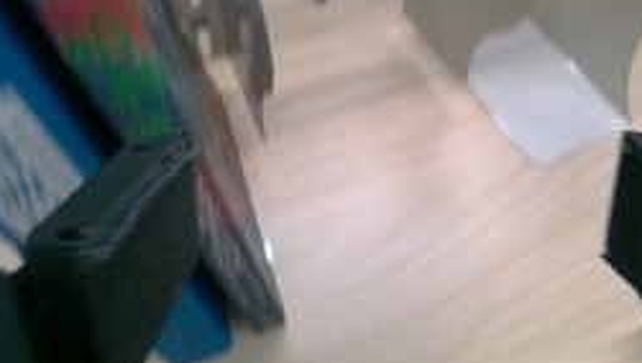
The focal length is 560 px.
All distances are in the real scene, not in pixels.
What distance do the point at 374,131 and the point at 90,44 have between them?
0.838 feet

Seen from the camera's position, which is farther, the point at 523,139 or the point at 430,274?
the point at 523,139

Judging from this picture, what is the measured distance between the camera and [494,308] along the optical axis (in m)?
0.298

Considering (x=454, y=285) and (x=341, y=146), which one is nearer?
(x=454, y=285)

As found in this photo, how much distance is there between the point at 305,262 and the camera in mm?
310

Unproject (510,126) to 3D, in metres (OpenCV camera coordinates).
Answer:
(0.126, -0.037, 0.361)

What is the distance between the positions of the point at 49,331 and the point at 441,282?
258mm

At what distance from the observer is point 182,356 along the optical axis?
0.267m

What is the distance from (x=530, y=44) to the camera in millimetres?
400

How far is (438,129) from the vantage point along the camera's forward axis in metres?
0.360

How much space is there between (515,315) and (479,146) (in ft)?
0.359

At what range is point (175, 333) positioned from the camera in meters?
0.246

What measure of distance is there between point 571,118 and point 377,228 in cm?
16.0

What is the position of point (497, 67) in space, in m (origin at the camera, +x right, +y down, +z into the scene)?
(0.127, -0.082, 0.389)

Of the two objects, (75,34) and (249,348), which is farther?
(249,348)

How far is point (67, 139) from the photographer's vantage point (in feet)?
0.397

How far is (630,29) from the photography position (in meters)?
0.333

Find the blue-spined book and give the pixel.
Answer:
(88, 70)
